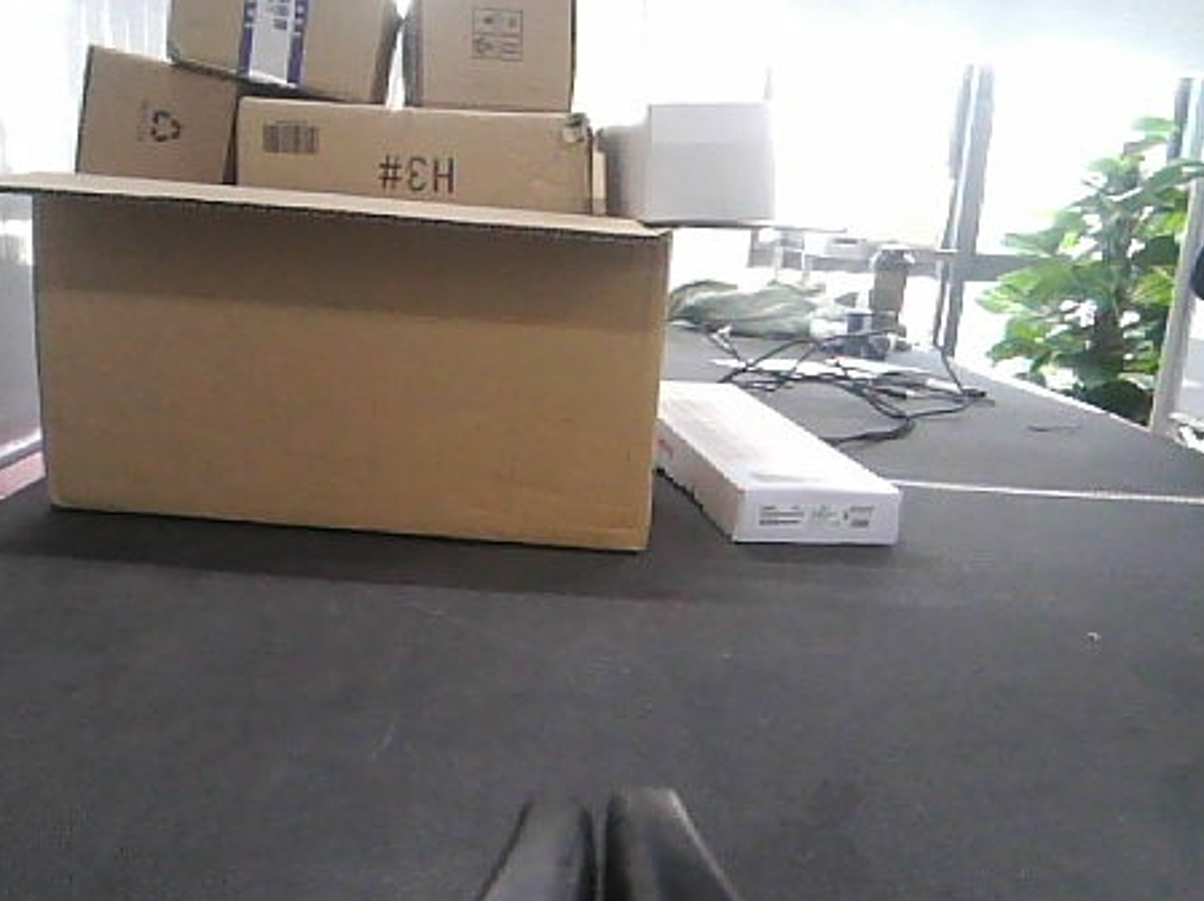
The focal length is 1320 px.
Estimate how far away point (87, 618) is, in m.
0.77
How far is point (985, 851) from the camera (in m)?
0.57
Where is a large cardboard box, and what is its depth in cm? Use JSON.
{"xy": [304, 357], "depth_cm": 94.6}
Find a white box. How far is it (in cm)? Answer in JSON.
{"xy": [698, 156], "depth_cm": 86.1}
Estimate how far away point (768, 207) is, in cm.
87.8
